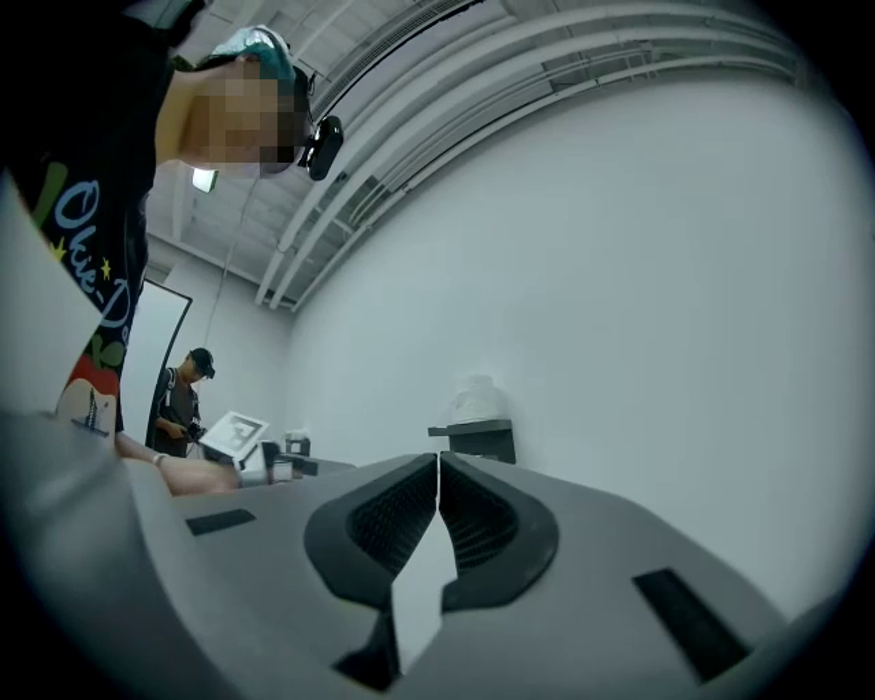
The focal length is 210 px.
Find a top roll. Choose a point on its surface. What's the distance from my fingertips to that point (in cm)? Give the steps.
Where the fingertips would meet: at (424, 443), depth: about 10.7 cm
Top roll: at (477, 398), depth: about 41.0 cm
Forward = object depth - fingertip depth = 41.0 - 10.7 = 30.3 cm
Right of the fingertips: about 9.0 cm
Down from the fingertips: about 5.3 cm
Straight-line distance = sqrt(forward^2 + right^2 + down^2) = sqrt(30.3^2 + 9.0^2 + 5.3^2) = 32.0 cm
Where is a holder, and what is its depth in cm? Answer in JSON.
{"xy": [475, 438], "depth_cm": 46.8}
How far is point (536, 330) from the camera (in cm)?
47.3
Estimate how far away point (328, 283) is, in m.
1.697
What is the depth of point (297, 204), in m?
1.417
